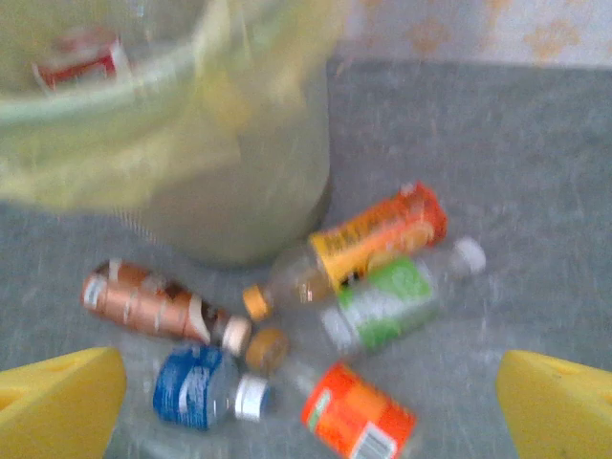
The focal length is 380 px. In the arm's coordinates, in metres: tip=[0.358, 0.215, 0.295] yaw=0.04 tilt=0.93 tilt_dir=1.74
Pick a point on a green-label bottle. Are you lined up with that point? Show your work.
Green-label bottle: pixel (382, 301)
Where the gripper would land if lowered straight down: (357, 397)
Error right in the image ≈ 0.025 m
Error up in the image ≈ 0.074 m
Image right, in the arm's axes = (cos(yaw), sin(yaw)) = (cos(0.04), sin(0.04)) = (0.999, 0.040)
Image up, in the arm's axes = (-sin(yaw), cos(yaw)) = (-0.040, 0.999)
Move = error right × image right + error up × image up = 0.025 × (0.999, 0.040) + 0.074 × (-0.040, 0.999) = (0.022, 0.075) m
Goal = tip + move = (0.358, 0.215) + (0.022, 0.075) = (0.380, 0.290) m
Length of the move = √(0.022² + 0.075²) = 0.078 m
Lined up (within 0.02 m)? 0.078 ≥ 0.02, so no
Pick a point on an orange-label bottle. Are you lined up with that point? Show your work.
Orange-label bottle: pixel (382, 234)
Where the gripper would land if lowered straight down: (357, 397)
Error right in the image ≈ 0.030 m
Error up in the image ≈ 0.136 m
Image right, in the arm's axes = (cos(yaw), sin(yaw)) = (cos(0.04), sin(0.04)) = (0.999, 0.040)
Image up, in the arm's axes = (-sin(yaw), cos(yaw)) = (-0.040, 0.999)
Move = error right × image right + error up × image up = 0.030 × (0.999, 0.040) + 0.136 × (-0.040, 0.999) = (0.025, 0.137) m
Goal = tip + move = (0.358, 0.215) + (0.025, 0.137) = (0.383, 0.352) m
Length of the move = √(0.025² + 0.137²) = 0.139 m
Lined up (within 0.02 m)? 0.139 ≥ 0.02, so no
